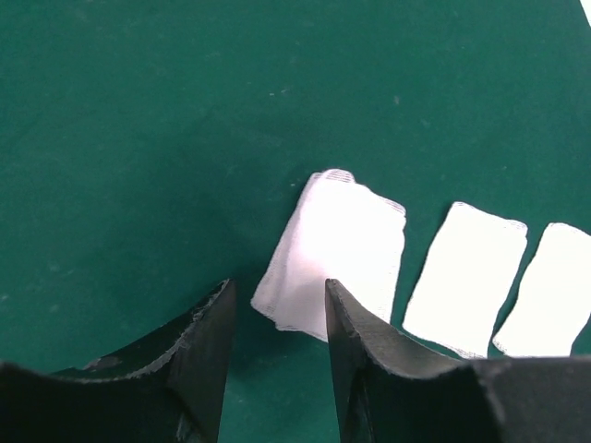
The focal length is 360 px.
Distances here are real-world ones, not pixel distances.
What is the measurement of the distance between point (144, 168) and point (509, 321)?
185mm

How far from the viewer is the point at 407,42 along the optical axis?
0.491ft

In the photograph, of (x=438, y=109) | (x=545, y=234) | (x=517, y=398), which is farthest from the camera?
(x=545, y=234)

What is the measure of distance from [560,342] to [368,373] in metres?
0.181

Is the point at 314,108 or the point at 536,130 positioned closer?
the point at 314,108

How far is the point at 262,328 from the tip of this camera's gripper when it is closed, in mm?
25

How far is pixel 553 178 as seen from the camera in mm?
174

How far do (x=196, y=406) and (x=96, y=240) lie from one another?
0.087m

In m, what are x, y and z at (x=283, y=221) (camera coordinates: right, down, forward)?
(-0.008, -0.002, 0.152)

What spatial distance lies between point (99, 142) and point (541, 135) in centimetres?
19.3

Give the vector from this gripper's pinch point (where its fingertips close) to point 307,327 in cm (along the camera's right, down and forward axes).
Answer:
(1.1, 2.1, 1.3)

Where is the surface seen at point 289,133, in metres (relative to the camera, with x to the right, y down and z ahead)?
(-0.005, -0.037, 0.147)

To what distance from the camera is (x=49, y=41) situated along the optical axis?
0.126 metres

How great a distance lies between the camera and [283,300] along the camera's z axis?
0.157 m

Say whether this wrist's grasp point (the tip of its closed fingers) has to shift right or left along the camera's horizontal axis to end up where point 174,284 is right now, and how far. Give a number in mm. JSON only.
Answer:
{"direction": "left", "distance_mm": 44}

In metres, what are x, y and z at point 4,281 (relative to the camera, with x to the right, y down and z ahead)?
(-0.113, 0.022, 0.135)

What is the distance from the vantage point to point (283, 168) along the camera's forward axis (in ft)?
0.487

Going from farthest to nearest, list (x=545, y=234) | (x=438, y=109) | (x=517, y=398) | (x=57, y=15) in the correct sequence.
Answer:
(x=545, y=234)
(x=438, y=109)
(x=57, y=15)
(x=517, y=398)

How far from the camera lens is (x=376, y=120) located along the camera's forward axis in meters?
0.153

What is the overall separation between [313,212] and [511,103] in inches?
4.11

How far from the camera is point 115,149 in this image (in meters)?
0.135

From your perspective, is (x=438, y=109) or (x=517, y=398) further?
(x=438, y=109)

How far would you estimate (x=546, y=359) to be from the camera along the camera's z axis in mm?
34

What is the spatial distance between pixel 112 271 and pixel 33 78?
0.075m

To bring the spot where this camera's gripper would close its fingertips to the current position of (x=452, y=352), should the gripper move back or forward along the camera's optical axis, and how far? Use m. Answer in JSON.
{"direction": "forward", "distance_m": 0.029}

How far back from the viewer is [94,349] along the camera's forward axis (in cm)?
14.5
